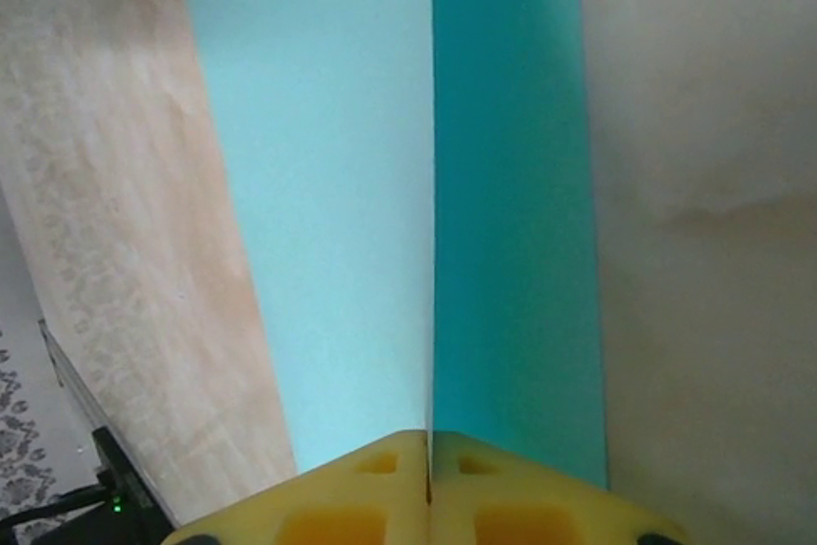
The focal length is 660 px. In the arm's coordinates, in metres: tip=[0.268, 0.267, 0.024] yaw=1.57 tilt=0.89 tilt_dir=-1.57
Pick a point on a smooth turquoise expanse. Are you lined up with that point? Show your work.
Smooth turquoise expanse: at (518, 376)
Where the gripper would land if it went straight down: (476, 434)
Gap right in the picture ≈ 0.006 m
Gap up in the picture ≈ 0.014 m
Picture right, in the arm's axes = (cos(yaw), sin(yaw)) = (cos(1.57), sin(1.57)) = (0.001, 1.000)
Picture up, in the arm's axes = (-sin(yaw), cos(yaw)) = (-1.000, 0.001)
Move = gap right × picture right + gap up × picture up = 0.006 × (0.001, 1.000) + 0.014 × (-1.000, 0.001) = (-0.014, 0.006) m
New position = tip + move = (0.268, 0.267) + (-0.014, 0.006) = (0.254, 0.273) m
Length of the move = √((-0.014)² + 0.006²) = 0.015 m
Lined up (within 0.02 m)? 0.015 < 0.02, so yes
